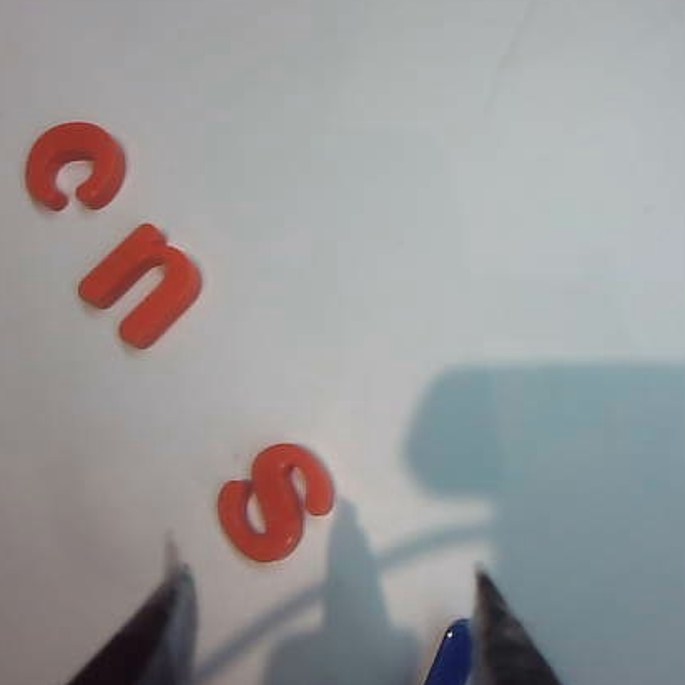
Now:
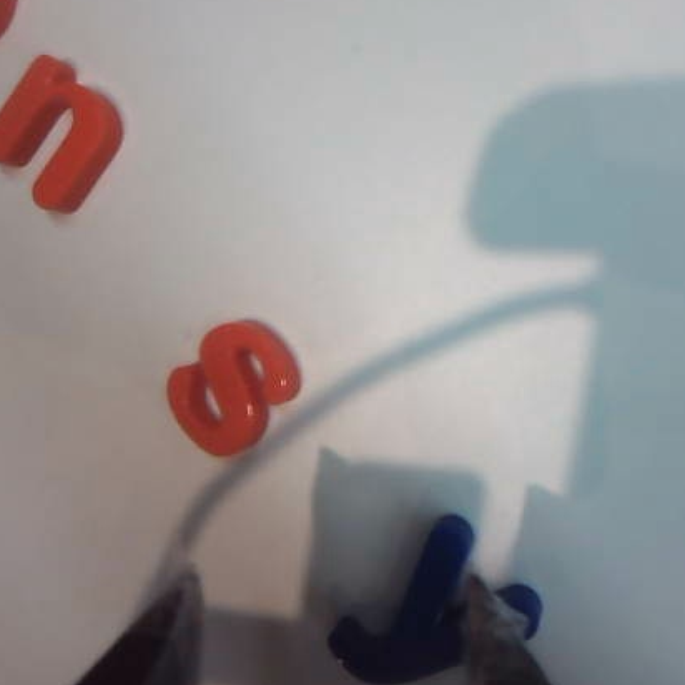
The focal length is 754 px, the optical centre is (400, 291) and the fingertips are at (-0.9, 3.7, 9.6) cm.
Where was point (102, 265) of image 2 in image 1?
[168, 394]
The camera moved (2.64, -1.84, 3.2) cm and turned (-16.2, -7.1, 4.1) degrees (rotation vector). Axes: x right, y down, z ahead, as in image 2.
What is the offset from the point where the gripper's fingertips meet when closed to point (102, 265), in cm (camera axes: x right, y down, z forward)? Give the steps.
Same point in image 1: (168, 394)
Lens distortion: small
With the camera's turn undone = (168, 394) rotated by (16.2, 7.1, -4.1) degrees = (268, 192)
Shift in x = 268 - 102 = 166 px
Pixels from centre = 268 - 400 = -132 px
Depth = (focal length · move right - pixels from centre · move ahead) / shift = (754 · 2.64 - (-132) · 3.2) / 166 = (1990.56 - (-422.4)) / 166 = 2412.96 / 166 = 14.5 cm
Right of the camera = (x - centre x) · depth / focal length = (102 - 400) · 14.5 / 754 = -5.7 cm
Down from the camera = (y - centre y) · depth / focal length = (265 - 291) · 14.5 / 754 = -0.5 cm
Offset = (right, down, depth) - fingertips = (-5.7, -0.5, 14.5) - (-0.9, 3.7, 9.6) = (-4.8, -4.2, 4.9) cm
Between the fingers? no
